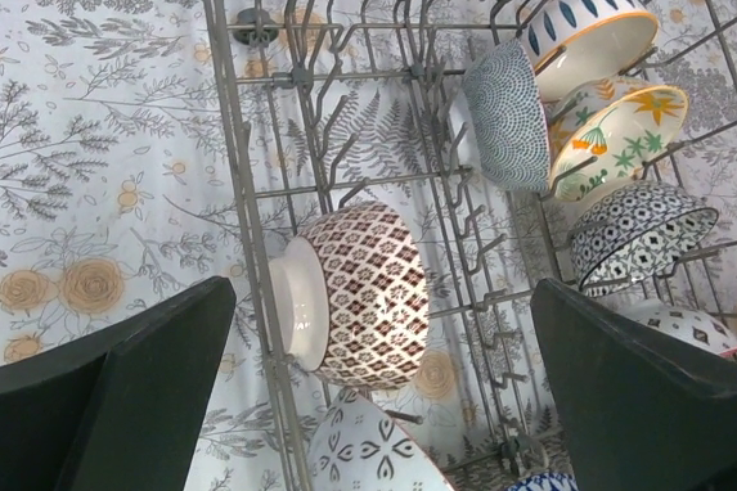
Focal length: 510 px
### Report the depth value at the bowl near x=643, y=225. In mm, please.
338

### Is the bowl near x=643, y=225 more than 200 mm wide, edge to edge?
Nope.

